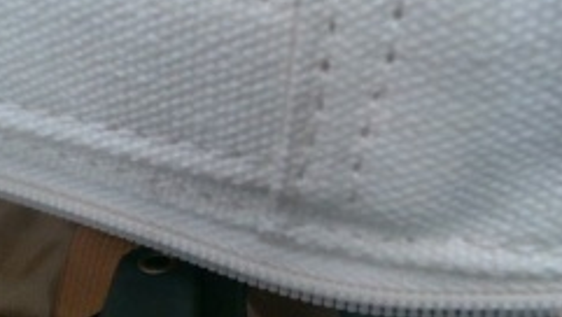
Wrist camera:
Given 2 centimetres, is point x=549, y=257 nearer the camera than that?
No.

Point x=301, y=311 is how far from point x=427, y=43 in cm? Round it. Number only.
5

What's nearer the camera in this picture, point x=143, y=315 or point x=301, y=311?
point x=143, y=315

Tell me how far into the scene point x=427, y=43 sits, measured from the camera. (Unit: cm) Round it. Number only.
5

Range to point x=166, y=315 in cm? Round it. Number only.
6

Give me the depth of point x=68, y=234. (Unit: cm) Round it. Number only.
10

